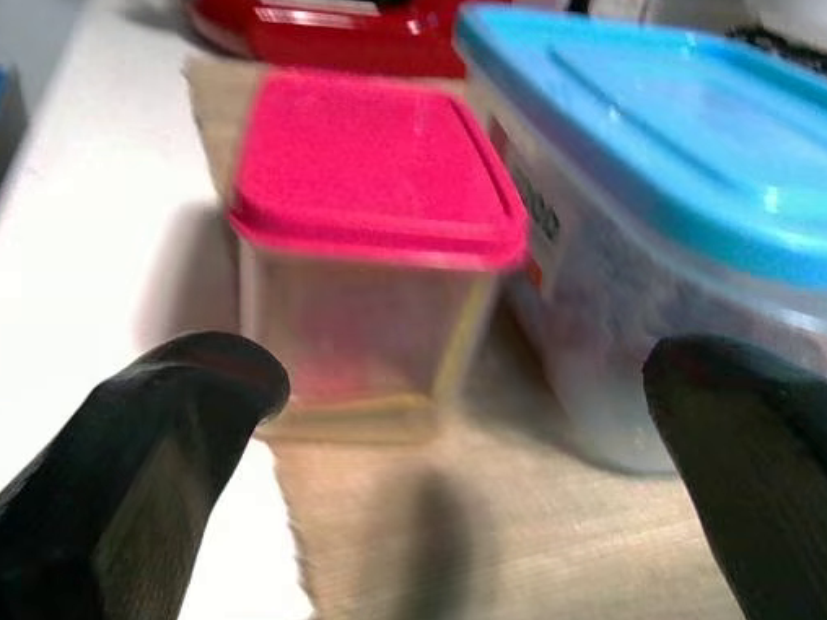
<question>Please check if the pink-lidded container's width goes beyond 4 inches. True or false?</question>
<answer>False.</answer>
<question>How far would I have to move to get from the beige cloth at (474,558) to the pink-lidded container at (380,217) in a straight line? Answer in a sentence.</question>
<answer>A straight line from the beige cloth at (474,558) to the pink-lidded container at (380,217) would be 3.2 inches long.</answer>
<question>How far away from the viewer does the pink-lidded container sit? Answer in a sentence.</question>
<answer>The distance between the lens and the pink-lidded container is 5.5 inches.</answer>
